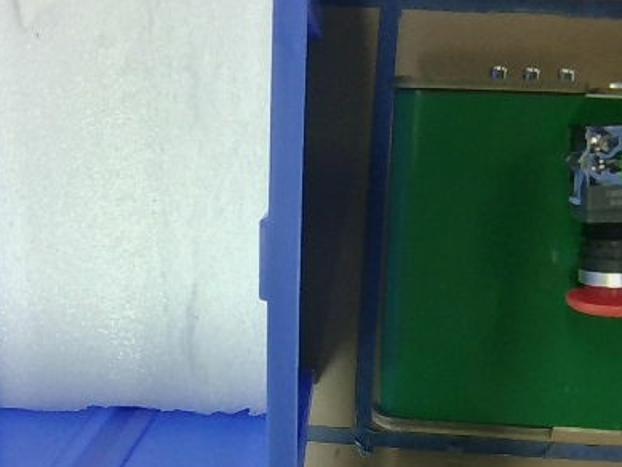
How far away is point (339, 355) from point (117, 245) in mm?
135

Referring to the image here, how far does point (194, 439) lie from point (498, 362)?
0.504 ft

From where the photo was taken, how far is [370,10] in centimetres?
38.4

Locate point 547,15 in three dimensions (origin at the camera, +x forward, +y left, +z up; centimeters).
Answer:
(38.0, -11.9, 11.0)

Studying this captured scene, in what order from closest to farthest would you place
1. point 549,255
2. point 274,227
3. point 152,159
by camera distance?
point 274,227, point 549,255, point 152,159

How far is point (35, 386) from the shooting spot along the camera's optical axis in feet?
1.280

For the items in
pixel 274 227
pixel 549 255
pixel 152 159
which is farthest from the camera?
pixel 152 159

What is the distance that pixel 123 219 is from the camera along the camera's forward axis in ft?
1.229

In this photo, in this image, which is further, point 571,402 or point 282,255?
point 571,402

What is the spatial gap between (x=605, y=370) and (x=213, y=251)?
0.636ft

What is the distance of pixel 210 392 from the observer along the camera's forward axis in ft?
1.271

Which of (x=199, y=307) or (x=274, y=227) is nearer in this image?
(x=274, y=227)

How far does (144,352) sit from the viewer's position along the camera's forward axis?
385mm

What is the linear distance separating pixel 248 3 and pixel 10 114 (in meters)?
0.130

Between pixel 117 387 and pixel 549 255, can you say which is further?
pixel 117 387

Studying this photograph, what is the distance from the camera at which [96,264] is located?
37.9 centimetres

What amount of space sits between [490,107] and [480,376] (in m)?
0.120

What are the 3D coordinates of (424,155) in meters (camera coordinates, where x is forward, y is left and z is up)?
(0.323, -0.049, 0.033)

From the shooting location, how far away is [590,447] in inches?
16.31

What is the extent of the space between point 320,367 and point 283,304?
0.508 feet

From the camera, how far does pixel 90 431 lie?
37.2 centimetres

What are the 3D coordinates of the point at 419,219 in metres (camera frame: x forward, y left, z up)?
(0.327, -0.048, 0.006)

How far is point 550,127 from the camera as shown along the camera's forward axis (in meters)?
0.318
